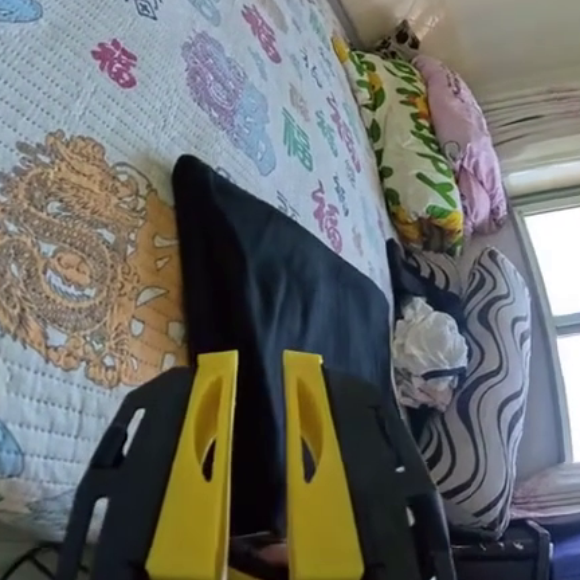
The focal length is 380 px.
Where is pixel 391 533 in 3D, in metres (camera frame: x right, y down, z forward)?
(0.021, 0.046, 0.062)

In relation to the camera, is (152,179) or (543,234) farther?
(543,234)

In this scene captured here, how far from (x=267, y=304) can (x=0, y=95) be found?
0.894 feet

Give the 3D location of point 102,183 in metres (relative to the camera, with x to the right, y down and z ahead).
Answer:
(-0.130, -0.079, 0.244)

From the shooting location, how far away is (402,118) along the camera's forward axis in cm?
144.5

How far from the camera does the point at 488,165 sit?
147.6 cm

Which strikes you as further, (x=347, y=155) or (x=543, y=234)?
(x=543, y=234)

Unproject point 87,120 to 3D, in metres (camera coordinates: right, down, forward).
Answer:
(-0.144, -0.130, 0.241)

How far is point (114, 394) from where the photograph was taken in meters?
0.203

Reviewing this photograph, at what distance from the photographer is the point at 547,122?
1.757m

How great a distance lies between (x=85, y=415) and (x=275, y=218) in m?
0.284

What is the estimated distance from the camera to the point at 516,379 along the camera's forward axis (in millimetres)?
1027

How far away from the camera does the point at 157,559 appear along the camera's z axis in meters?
0.054

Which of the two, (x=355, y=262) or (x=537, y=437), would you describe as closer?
(x=355, y=262)

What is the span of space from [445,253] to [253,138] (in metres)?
1.310

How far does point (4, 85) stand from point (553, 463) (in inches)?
69.42

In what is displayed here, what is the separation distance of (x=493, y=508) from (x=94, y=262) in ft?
3.377

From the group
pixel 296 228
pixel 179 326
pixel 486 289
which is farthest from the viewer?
pixel 486 289

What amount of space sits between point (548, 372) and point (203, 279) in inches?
63.41

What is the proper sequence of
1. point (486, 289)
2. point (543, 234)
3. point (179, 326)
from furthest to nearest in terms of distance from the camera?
point (543, 234) → point (486, 289) → point (179, 326)

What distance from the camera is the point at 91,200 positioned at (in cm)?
23.2

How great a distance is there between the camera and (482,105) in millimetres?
1986

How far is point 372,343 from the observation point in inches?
26.37
